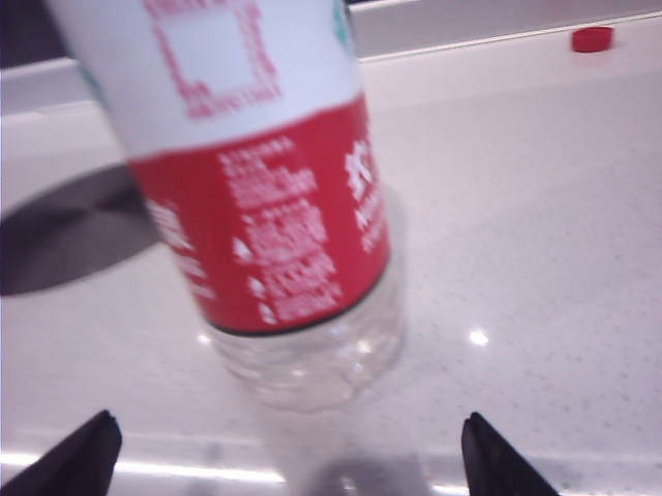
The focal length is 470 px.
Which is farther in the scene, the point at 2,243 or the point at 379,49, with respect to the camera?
the point at 379,49

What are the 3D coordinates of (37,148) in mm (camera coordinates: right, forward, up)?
(-303, 479, 100)

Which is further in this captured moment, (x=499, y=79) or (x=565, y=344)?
(x=499, y=79)

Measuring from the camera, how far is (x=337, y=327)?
0.429ft

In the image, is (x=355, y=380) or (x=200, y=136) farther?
(x=355, y=380)

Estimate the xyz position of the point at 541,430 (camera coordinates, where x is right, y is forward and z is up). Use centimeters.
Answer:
(5.6, 13.0, -5.1)

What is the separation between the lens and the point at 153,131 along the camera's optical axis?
0.10 m

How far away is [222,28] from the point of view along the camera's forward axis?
0.283 ft

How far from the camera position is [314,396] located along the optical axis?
14.5cm

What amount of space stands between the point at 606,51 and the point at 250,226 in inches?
16.10

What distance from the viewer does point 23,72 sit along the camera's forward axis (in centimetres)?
58.5

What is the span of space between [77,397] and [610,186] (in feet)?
0.81

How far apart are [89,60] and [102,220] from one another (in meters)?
0.23

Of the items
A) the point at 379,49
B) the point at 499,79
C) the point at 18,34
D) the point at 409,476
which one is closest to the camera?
the point at 409,476

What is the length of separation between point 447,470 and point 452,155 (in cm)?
19.9

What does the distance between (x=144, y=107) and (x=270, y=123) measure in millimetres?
25

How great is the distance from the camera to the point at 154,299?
21.7 cm

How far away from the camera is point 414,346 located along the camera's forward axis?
16.4 centimetres

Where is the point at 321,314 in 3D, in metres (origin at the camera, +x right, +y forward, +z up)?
(-0.004, 0.126, -0.018)

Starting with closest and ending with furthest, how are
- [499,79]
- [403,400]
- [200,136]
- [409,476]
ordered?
[200,136], [409,476], [403,400], [499,79]

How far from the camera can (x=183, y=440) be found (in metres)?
0.15

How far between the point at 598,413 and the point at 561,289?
0.05m

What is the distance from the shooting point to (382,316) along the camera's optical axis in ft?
0.48
